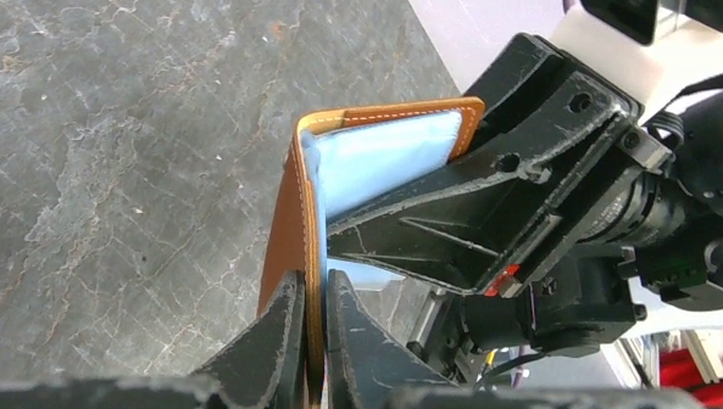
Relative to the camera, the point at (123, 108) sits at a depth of 30 cm.
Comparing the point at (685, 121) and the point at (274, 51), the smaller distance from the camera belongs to the point at (685, 121).
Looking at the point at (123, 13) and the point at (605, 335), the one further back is the point at (605, 335).
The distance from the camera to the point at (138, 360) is 26 cm.
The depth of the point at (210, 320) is 30 cm.
